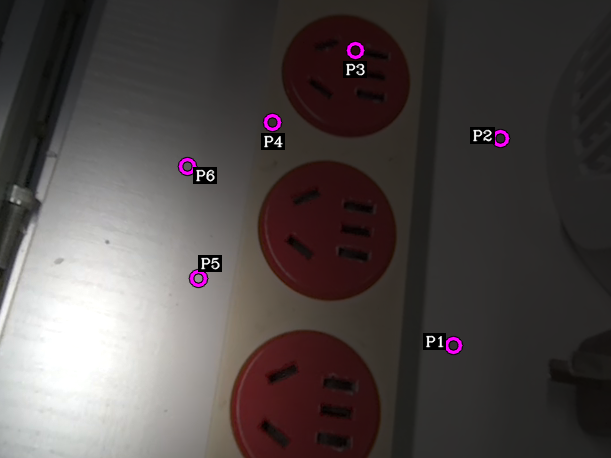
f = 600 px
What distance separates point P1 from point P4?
It comes to 83 mm.
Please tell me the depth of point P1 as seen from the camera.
Approximately 182 mm.
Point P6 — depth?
197 mm.
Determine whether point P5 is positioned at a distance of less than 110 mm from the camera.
no
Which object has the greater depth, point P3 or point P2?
Point P2 is deeper.
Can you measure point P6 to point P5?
It comes to 35 mm.
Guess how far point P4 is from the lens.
Roughly 172 mm from the viewpoint.
